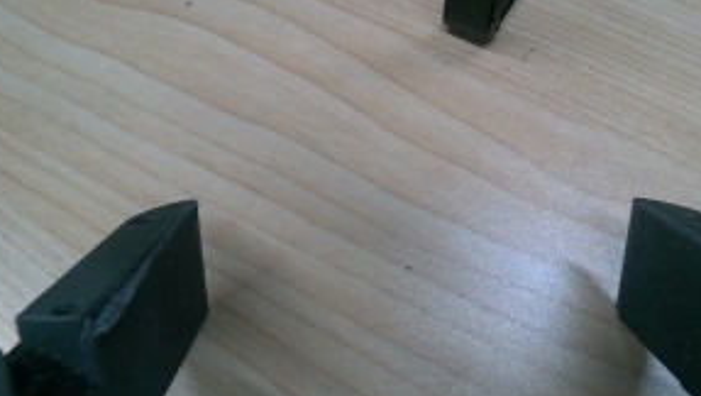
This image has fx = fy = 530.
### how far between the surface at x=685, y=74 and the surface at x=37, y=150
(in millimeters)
Somewhere around 128 mm.

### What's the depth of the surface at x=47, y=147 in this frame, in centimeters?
Looks like 10 cm.

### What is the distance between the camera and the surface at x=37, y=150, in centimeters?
10 cm or so.

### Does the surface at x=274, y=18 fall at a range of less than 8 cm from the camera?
no

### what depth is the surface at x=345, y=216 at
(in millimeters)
Roughly 93 mm.

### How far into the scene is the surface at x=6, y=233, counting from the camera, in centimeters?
It's roughly 9 cm from the lens.

